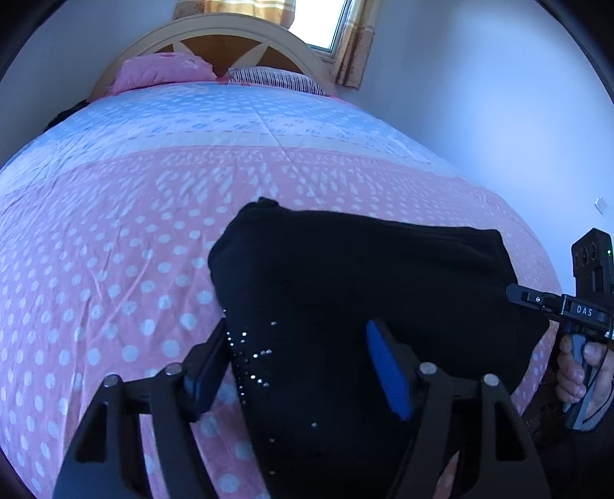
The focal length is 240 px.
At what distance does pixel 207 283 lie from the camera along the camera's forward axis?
0.142m

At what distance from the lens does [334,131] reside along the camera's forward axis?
1.592ft

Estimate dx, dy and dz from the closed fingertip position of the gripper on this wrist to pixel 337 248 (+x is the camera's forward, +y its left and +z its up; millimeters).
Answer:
(6, -22, 43)

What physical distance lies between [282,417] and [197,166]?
265 millimetres

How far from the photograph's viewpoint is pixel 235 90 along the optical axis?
790 millimetres

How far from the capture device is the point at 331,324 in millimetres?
107

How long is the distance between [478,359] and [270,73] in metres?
1.623

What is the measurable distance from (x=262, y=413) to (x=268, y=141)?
0.374 metres

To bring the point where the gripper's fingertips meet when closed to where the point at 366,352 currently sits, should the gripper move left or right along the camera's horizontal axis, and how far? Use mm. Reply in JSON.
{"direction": "right", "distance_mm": 32}

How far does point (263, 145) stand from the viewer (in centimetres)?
32.6

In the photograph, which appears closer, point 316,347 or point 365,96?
point 316,347

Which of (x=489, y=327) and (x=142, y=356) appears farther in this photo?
(x=489, y=327)

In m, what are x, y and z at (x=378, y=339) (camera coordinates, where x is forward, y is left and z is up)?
(0.095, -0.034, -0.034)

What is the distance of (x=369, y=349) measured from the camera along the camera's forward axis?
102 mm

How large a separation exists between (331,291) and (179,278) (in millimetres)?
96

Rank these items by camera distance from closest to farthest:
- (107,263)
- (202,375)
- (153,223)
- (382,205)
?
(202,375) → (107,263) → (153,223) → (382,205)

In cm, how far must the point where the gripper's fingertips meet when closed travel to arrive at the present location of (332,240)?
5.2

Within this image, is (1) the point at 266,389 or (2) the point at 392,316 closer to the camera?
(1) the point at 266,389

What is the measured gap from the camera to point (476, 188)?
1.719 ft

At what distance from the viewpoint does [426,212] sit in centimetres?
27.6

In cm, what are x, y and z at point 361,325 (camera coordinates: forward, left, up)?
(11.2, -3.1, -3.1)

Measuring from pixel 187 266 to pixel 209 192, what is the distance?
0.098 meters

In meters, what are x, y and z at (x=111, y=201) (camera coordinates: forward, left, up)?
(0.173, 0.188, 0.061)

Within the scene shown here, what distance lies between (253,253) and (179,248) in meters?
0.072

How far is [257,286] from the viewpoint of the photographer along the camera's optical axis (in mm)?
112

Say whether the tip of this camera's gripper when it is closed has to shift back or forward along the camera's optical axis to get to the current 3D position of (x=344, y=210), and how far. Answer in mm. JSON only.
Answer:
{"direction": "forward", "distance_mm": 105}

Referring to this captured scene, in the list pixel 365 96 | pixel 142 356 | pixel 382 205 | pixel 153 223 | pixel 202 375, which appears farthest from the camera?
pixel 365 96
